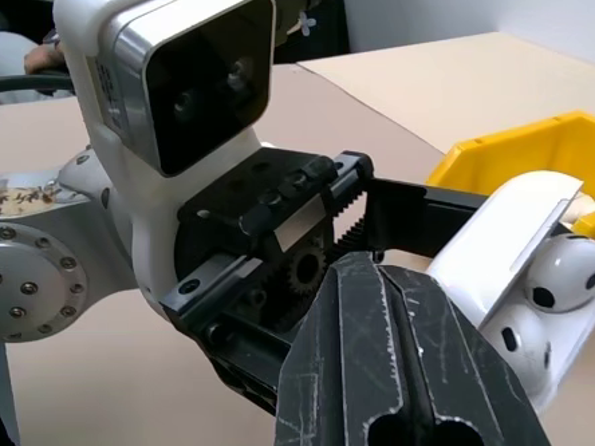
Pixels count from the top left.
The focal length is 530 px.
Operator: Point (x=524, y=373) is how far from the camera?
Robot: In camera coordinates, point (x=524, y=373) has a depth of 10.4 cm.
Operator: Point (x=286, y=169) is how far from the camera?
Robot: In camera coordinates, point (x=286, y=169) has a depth of 16.0 cm.
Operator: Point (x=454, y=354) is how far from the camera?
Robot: In camera coordinates, point (x=454, y=354) has a depth of 6.6 cm.
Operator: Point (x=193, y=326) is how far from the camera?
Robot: In camera coordinates, point (x=193, y=326) has a depth of 13.2 cm.
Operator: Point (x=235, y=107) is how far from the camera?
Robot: In camera coordinates, point (x=235, y=107) has a depth of 14.9 cm.
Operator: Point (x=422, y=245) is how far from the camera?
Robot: In camera coordinates, point (x=422, y=245) has a depth of 17.6 cm.
